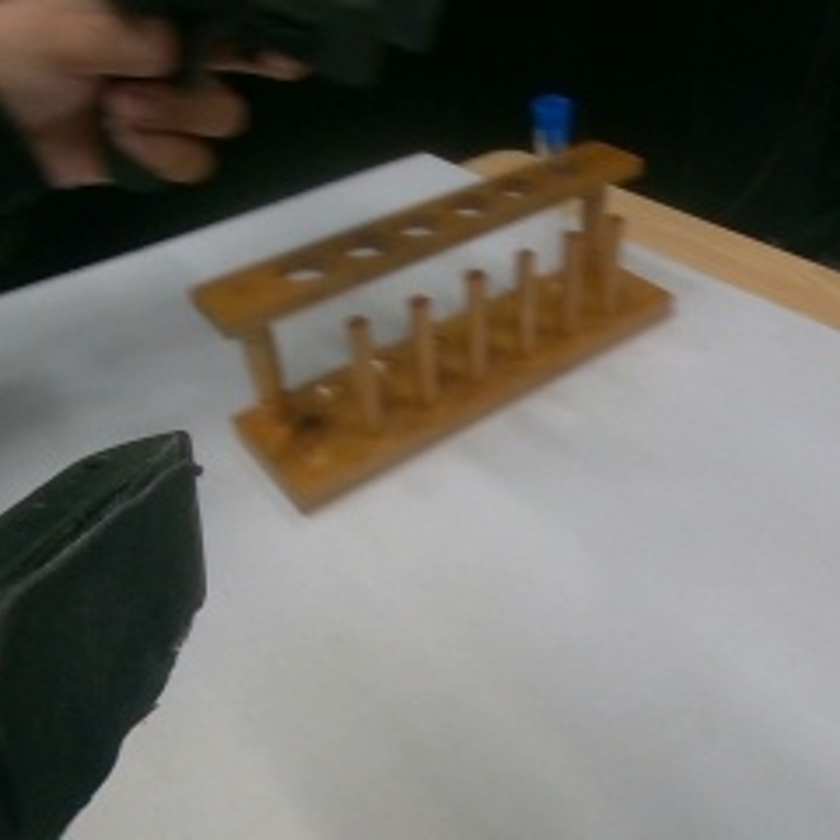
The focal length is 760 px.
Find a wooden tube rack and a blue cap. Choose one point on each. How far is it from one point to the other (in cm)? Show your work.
Wooden tube rack: at (337, 428), depth ~ 35.0 cm
Blue cap: at (551, 110), depth ~ 36.4 cm
Gap in the image plane ~ 18.2 cm
Depth gap = 36.4 - 35.0 = 1.4 cm
Total distance = sqrt(gap in the image plane**2 + depth gap**2) = sqrt(18.2**2 + 1.4**2) = 18.3 cm
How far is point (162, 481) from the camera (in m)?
0.080
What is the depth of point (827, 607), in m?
0.283
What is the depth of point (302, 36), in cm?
24.1
